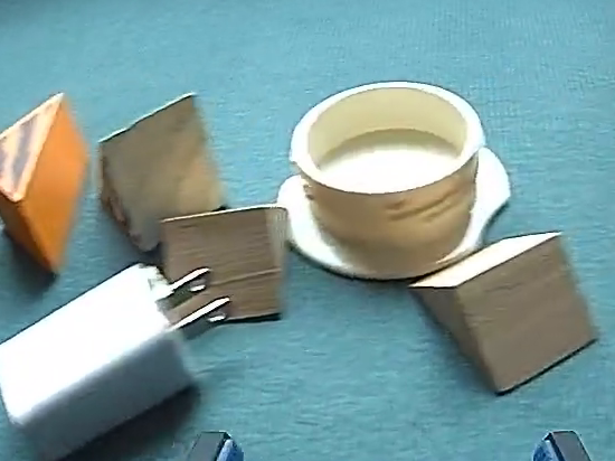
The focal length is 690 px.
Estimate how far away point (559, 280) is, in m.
0.151
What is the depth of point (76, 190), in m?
0.210
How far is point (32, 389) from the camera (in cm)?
13.4
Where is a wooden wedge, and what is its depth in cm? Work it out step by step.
Position in the image: (228, 260)
Edge pixels: (224, 208), (224, 319)
Size in pixels = 319 - 208 = 111 px
Actual size: about 2.7 cm
Distance = focal length * actual size / size in pixels = 690 * 2.7 / 111 = 16.8 cm
